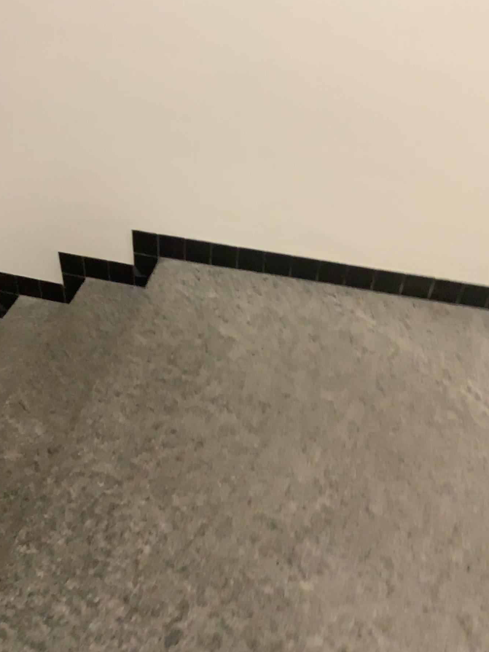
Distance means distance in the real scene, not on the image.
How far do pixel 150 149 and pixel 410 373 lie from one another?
109cm

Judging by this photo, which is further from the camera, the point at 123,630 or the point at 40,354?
the point at 40,354

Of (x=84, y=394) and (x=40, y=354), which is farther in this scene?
(x=40, y=354)

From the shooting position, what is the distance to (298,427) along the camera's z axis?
5.31ft

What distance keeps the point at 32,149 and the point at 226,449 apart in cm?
122

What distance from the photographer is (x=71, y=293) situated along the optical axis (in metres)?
2.31

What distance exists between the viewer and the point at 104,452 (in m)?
1.52

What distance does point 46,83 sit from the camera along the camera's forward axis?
1.80 meters

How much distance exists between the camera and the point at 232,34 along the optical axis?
161 cm

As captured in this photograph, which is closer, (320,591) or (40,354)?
(320,591)

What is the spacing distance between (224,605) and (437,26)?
1.51 meters

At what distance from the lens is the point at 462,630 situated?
4.09 feet

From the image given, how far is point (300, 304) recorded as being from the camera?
6.62 feet

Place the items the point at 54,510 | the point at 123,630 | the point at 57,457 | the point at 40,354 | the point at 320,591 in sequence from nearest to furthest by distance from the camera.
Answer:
the point at 123,630 < the point at 320,591 < the point at 54,510 < the point at 57,457 < the point at 40,354

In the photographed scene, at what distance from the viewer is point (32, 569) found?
1294 mm

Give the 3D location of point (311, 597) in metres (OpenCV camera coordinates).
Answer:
(0.15, 0.59, 1.27)

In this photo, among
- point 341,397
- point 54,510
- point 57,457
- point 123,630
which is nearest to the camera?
point 123,630

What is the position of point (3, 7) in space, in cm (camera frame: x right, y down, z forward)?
(-70, -93, 167)

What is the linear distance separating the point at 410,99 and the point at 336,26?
0.29 m

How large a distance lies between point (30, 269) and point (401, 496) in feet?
5.39

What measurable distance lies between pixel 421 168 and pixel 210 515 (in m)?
1.18

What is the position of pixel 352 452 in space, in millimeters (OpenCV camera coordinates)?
(289, 338, 1568)

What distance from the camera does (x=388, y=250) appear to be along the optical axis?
78.0 inches
